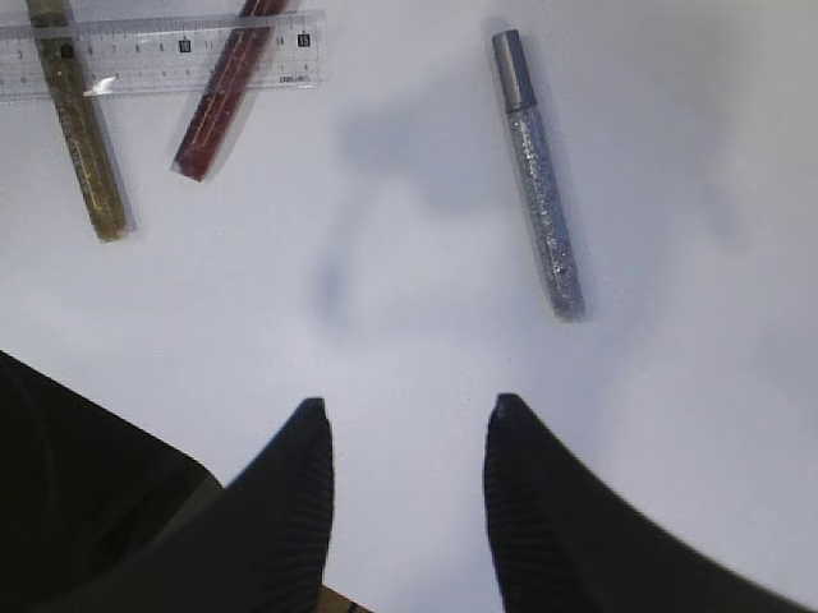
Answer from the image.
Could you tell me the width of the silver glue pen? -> A gripper closing on the silver glue pen needs an opening of about 1.6 cm.
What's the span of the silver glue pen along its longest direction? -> The overall length of the silver glue pen works out to 12.9 cm.
